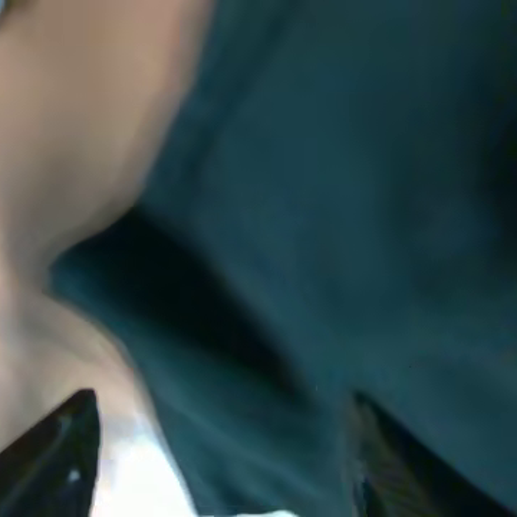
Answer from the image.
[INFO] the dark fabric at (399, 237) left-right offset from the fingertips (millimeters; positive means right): 62
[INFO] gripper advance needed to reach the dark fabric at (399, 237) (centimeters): 8
